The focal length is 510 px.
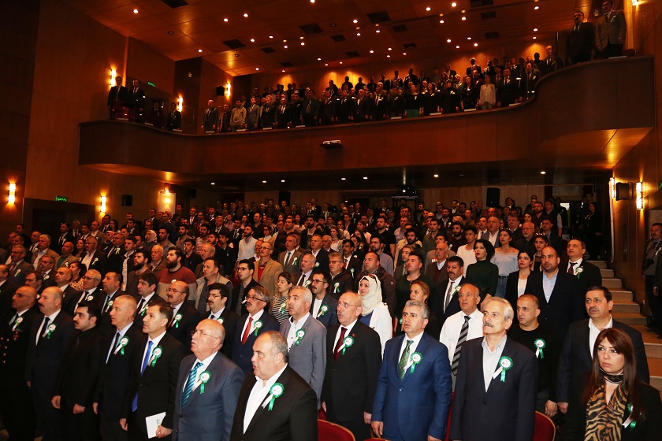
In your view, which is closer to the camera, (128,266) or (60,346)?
(60,346)

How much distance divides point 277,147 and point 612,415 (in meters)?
12.0

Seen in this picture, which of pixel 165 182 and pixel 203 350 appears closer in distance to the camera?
pixel 203 350

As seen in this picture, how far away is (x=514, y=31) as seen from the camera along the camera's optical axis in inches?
578

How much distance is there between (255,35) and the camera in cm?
1495

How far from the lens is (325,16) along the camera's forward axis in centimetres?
1380

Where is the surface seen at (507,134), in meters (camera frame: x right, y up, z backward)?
(3.76, 1.84, -10.89)

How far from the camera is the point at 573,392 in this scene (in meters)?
2.56

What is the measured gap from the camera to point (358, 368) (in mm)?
3531

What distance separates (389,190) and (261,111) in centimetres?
438

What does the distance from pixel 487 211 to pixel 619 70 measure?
10.5 ft

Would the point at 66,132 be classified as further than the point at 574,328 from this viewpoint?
Yes

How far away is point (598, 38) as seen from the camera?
25.2 feet

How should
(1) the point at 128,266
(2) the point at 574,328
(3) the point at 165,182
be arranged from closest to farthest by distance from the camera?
(2) the point at 574,328 < (1) the point at 128,266 < (3) the point at 165,182

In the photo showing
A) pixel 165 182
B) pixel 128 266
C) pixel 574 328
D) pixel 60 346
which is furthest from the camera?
pixel 165 182

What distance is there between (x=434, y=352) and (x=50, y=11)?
13542 millimetres

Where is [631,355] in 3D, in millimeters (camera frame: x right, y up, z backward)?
(1381, -621, -2340)

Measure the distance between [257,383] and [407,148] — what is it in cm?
1011

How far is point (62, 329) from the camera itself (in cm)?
457

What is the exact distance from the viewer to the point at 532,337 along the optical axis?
145 inches

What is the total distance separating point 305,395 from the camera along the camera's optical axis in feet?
8.31

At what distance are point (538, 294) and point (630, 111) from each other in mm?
4133

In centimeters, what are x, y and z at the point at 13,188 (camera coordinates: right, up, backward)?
(-735, 74, -1181)
